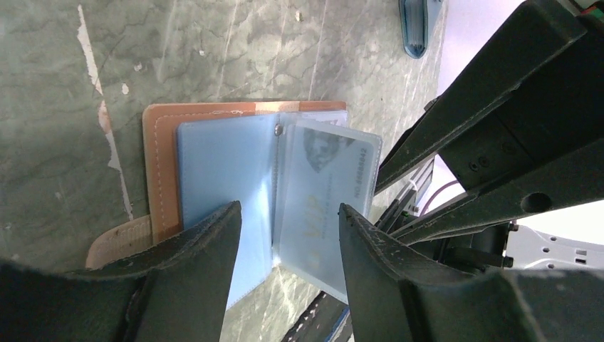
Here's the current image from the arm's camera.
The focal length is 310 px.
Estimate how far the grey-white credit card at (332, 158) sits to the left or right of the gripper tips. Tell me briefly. Estimate: 21 millimetres right.
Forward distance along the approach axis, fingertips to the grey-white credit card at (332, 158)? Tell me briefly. 20 millimetres more.
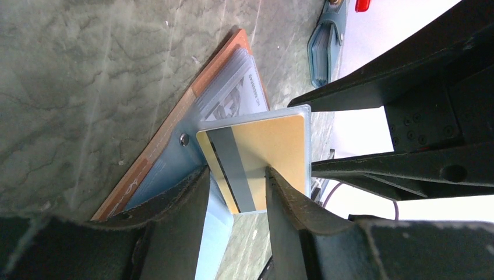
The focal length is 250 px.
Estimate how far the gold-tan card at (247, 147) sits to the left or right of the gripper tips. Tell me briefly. Estimate: 7 millimetres right.
